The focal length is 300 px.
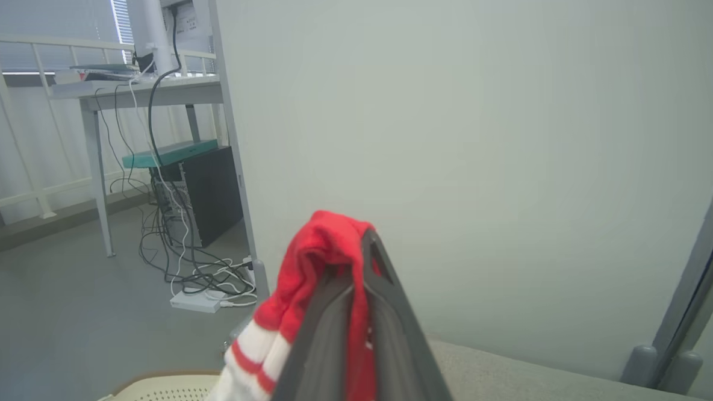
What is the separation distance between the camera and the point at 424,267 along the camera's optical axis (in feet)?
2.160

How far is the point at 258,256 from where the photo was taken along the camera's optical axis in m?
0.857

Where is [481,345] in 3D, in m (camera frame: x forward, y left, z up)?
(0.654, -0.289, -0.335)

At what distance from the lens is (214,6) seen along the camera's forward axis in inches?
25.97

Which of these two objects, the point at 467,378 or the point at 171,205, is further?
the point at 171,205

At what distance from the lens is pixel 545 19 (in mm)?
444

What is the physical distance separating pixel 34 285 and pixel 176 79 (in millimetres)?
1159

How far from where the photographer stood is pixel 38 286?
117.0 cm

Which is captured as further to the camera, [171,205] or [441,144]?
[171,205]

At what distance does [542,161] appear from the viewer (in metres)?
0.502

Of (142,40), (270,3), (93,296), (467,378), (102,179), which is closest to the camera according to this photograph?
(467,378)

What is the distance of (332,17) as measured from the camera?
0.571m

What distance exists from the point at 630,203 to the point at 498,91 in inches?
11.26

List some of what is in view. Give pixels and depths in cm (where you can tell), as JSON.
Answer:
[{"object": "garment", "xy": [316, 253]}, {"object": "desk", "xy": [140, 90], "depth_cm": 86.3}, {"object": "computer tower", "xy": [211, 190], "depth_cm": 144.2}, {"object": "white perforated basket", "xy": [158, 400], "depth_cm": 57.4}]

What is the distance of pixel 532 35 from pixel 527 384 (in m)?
0.496

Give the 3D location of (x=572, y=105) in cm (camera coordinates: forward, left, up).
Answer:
(46.2, -34.2, 15.2)

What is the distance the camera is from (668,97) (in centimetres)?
40.8

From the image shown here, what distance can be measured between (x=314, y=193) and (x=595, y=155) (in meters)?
0.552
